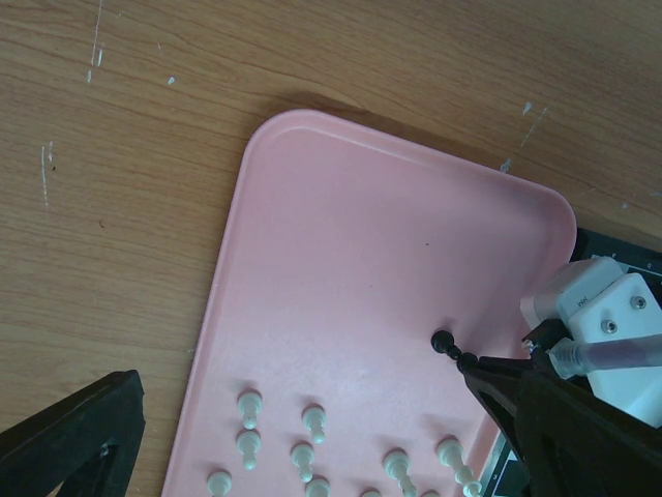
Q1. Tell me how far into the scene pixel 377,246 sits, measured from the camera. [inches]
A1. The camera is 10.0 inches from pixel 377,246.

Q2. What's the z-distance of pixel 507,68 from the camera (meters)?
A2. The depth is 0.246 meters.

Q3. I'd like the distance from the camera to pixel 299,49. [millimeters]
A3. 222 millimeters from the camera.

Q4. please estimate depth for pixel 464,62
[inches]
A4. Close to 9.5 inches.

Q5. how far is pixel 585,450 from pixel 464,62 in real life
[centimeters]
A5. Roughly 22.8 centimeters in a straight line.

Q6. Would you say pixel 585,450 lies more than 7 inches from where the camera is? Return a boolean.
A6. false

